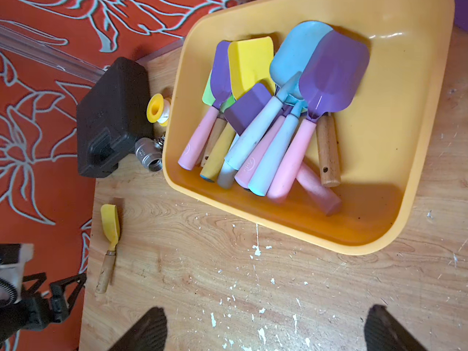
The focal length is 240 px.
Input: Give the fingertip-relative position of the storage box near (390,118), gripper frame. Tell me briefly.
Output: To get to the storage box near (390,118): 13.8cm right, 2.2cm up and 21.6cm forward.
